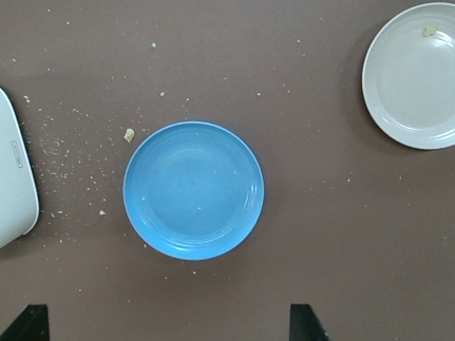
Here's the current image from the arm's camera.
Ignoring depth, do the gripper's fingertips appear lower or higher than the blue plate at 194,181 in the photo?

lower

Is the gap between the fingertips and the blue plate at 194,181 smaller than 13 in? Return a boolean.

false

